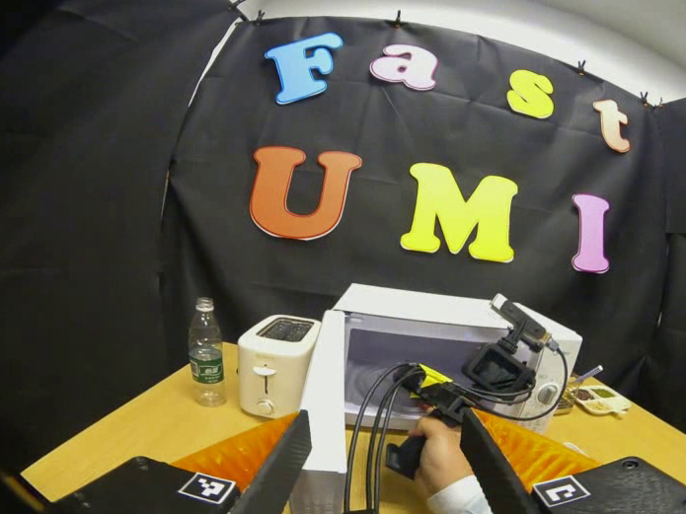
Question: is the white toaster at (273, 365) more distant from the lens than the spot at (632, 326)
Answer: No

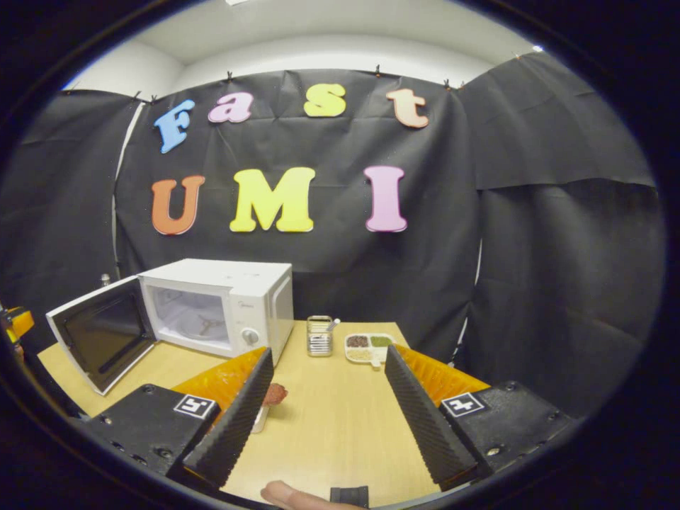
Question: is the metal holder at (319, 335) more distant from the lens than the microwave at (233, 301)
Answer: Yes

